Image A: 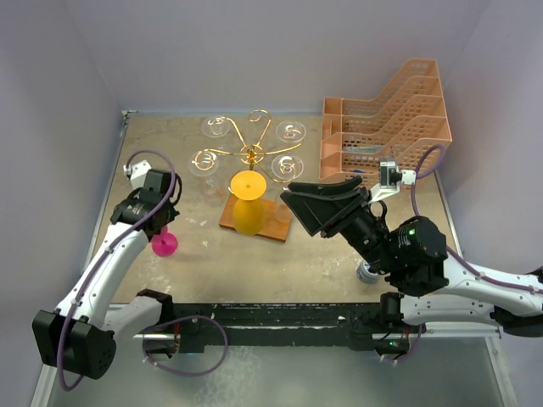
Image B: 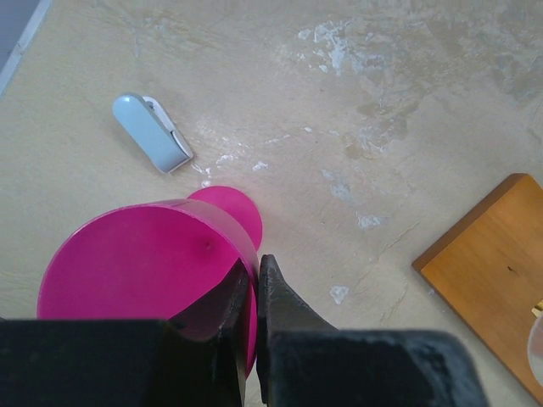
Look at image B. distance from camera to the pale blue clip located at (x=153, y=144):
24.5 centimeters
